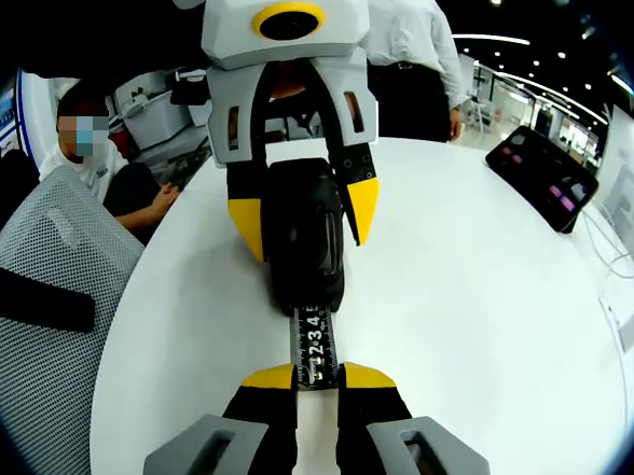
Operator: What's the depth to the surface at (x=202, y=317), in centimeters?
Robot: 16.3 cm
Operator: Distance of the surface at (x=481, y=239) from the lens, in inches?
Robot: 8.2 in
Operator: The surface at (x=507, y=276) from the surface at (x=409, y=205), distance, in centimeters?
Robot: 14.4 cm
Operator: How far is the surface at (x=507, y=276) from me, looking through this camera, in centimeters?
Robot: 16.8 cm
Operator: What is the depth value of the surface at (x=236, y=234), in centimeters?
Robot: 23.9 cm
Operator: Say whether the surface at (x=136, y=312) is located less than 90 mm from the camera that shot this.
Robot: no
